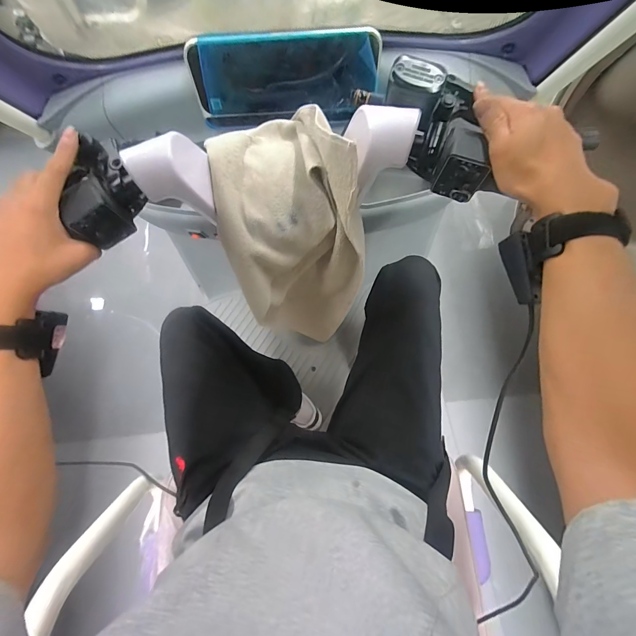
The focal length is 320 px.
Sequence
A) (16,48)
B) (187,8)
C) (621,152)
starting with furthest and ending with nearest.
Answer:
1. (187,8)
2. (621,152)
3. (16,48)

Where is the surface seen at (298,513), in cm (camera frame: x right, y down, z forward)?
(-1.9, 19.0, 31.5)

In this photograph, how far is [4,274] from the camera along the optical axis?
0.289 m

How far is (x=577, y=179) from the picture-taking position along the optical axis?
264 millimetres

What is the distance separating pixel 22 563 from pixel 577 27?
2.682 ft

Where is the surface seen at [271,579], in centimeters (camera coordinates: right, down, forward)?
(-3.9, 21.9, 27.2)

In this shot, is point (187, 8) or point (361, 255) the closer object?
point (361, 255)

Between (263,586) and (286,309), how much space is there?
0.338m

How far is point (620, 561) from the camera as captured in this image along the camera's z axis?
155 mm

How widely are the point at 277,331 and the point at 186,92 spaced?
66.8 cm

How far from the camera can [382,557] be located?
24.1 centimetres

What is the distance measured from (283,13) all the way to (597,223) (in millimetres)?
1318

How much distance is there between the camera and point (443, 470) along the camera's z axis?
0.474 metres

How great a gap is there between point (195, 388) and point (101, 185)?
13.48 inches

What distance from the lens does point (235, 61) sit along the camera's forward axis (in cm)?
49.9

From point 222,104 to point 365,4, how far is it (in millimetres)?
1025

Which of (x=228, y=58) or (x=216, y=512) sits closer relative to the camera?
(x=216, y=512)

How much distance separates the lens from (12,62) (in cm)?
44.5

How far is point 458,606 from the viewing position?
0.295 m

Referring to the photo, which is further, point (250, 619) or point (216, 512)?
point (216, 512)

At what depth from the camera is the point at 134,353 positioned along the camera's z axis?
1456 mm

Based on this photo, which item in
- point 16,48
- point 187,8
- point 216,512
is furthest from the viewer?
point 187,8

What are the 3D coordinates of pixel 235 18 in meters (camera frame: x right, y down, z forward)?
(-0.280, -1.021, 1.109)
